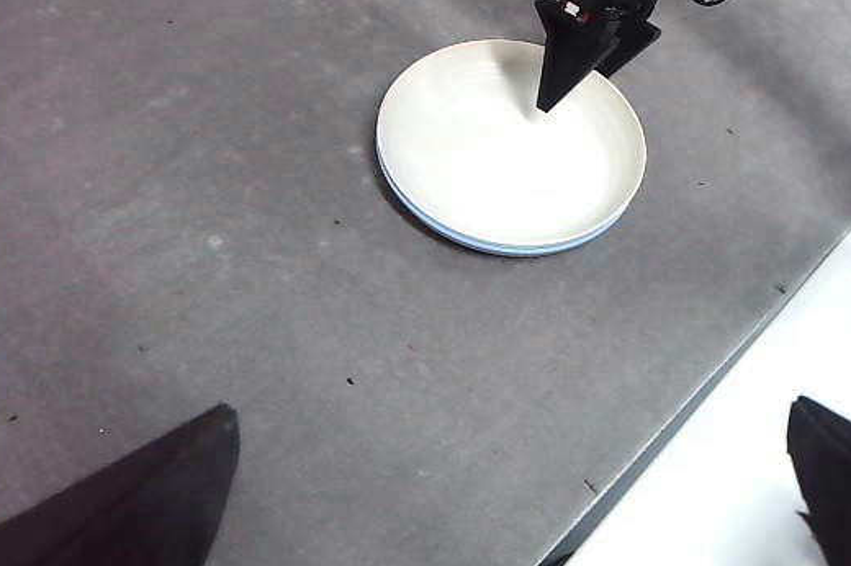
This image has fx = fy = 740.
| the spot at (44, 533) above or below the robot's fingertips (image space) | Below. |
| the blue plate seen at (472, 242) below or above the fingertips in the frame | Above. |
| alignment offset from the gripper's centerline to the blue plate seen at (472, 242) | 3.2 centimetres left and 10.8 centimetres down. |
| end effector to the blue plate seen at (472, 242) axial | 37.3 centimetres. |
